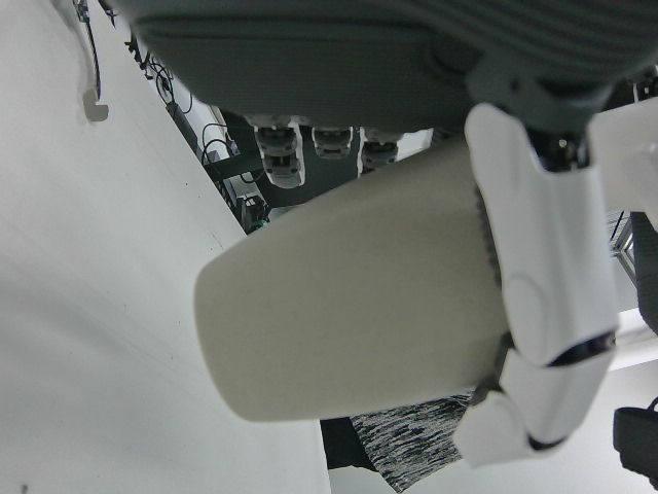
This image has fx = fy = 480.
<question>What distance separates the spot at (313,461) from the camera?
A. 105 centimetres B. 69 centimetres</question>
<answer>A.</answer>
<question>Depth to the spot at (162,114), please.
A. 69 centimetres B. 35 centimetres</question>
<answer>A.</answer>
<question>Relative to the camera, is the spot at (158,200) nearer than the spot at (552,424)?
A. No B. Yes</question>
<answer>A.</answer>
<question>Can you tell how far the spot at (217,435) is from the camera?
A. 279 centimetres B. 128 centimetres C. 58 centimetres D. 611 centimetres</question>
<answer>C.</answer>
<question>Estimate how far from the lens the spot at (522,395) is.
A. 5 centimetres B. 9 centimetres C. 15 centimetres D. 26 centimetres</question>
<answer>B.</answer>
<question>Tell me the distance between the camera and the spot at (94,34).
A. 53 centimetres B. 84 centimetres</question>
<answer>A.</answer>
<question>What's the 3D distance the spot at (313,461) to the spot at (552,424)?
A. 106 centimetres B. 184 centimetres C. 61 centimetres</question>
<answer>A.</answer>
